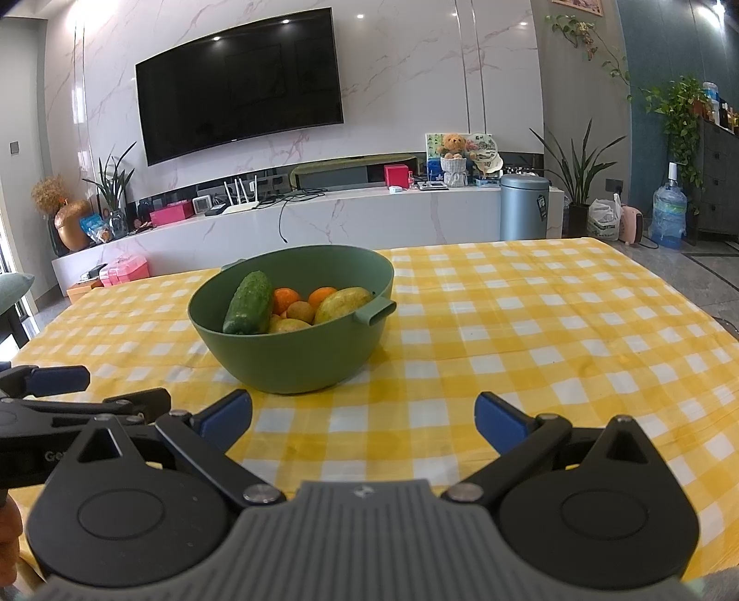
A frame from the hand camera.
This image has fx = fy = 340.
- Give me the depth of the cucumber at (250, 303). [meters] Just the number.
= 0.27
- Depth reading at the tablecloth at (554, 333)? [meters] Just the number.
= 0.33
- Any idea how far the cucumber at (250, 303) is from pixel (414, 205)? [meters] Just the number.
= 1.54
- Which one is closer to the lens, pixel (91, 221) or pixel (332, 401), in this image?
= pixel (332, 401)
